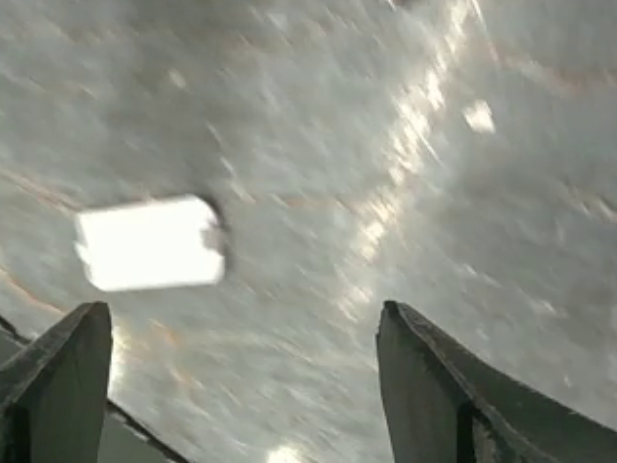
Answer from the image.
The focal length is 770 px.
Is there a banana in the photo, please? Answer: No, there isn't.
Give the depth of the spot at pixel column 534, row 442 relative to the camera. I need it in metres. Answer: Roughly 0.084 m.
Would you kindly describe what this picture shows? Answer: A blurry view past two dark gripper fingers shows a bright white, roughly rectangular object lying on a mottled surface.
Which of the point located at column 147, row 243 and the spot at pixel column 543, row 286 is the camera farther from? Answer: The farther one is the point located at column 147, row 243.
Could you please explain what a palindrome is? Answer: A palindrome is a word or phrase that reads the same forwards and backwards.
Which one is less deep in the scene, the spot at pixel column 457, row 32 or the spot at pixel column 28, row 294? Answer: The spot at pixel column 457, row 32 is the nearer one.
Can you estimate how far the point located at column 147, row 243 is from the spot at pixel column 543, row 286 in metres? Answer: Around 0.129 m, point to point.
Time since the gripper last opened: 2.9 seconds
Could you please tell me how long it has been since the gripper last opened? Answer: 2.9 seconds
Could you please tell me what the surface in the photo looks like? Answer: It is a grey, stone-like surface with rusty-brown veins and shiny reflections.
